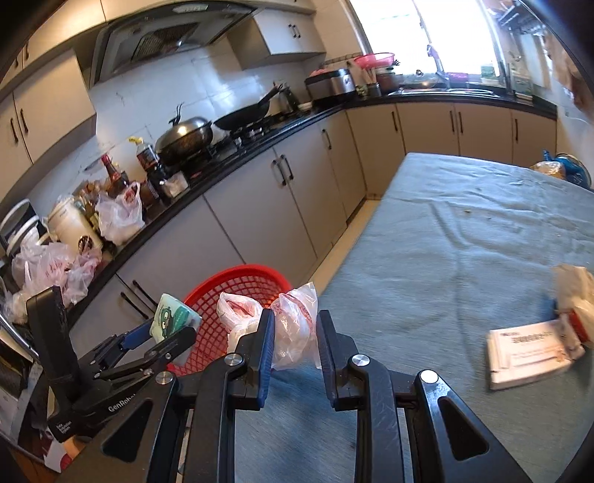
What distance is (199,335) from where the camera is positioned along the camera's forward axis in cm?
33.4

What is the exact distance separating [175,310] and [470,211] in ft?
1.312

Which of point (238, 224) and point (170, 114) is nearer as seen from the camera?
point (238, 224)

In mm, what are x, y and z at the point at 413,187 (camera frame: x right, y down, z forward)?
(213, -121, 348)

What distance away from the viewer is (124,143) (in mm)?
806

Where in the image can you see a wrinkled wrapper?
(575, 297)

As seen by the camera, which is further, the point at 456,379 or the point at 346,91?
the point at 346,91

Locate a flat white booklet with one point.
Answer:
(527, 353)

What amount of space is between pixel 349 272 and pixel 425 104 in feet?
4.284

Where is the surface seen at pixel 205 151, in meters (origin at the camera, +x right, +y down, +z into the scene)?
(-0.389, -0.469, 0.889)

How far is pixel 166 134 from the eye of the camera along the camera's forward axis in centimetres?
77.7

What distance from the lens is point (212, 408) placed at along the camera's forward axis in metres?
0.051

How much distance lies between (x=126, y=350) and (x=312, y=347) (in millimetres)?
212

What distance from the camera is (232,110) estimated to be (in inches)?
48.99

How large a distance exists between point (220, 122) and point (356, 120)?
0.868 metres

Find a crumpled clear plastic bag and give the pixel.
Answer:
[293,316]

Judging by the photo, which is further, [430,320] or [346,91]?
[346,91]

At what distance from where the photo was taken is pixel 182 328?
0.176 m

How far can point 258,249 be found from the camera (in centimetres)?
95.1

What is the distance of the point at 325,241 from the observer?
1345mm
